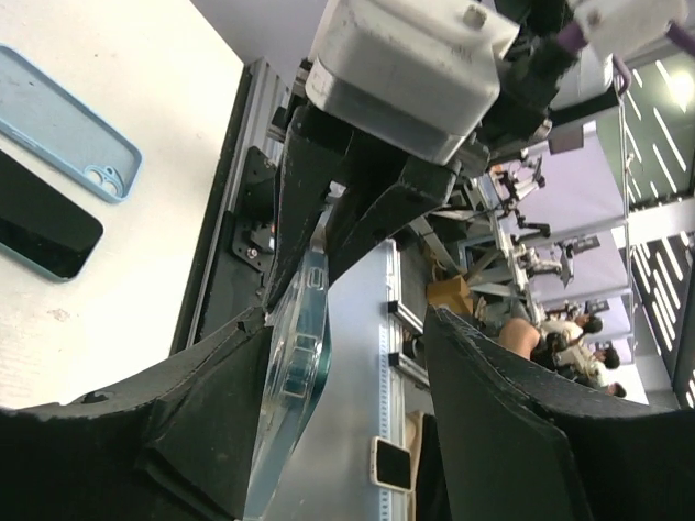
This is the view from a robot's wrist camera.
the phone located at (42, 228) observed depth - 37.0 centimetres
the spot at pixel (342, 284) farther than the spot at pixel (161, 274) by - 40.8 centimetres
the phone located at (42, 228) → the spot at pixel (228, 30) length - 49.6 centimetres
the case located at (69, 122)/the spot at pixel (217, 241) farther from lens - The spot at pixel (217, 241)
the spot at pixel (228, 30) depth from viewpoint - 71.1 centimetres
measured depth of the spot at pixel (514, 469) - 7.0 centimetres
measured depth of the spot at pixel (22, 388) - 33.3 centimetres
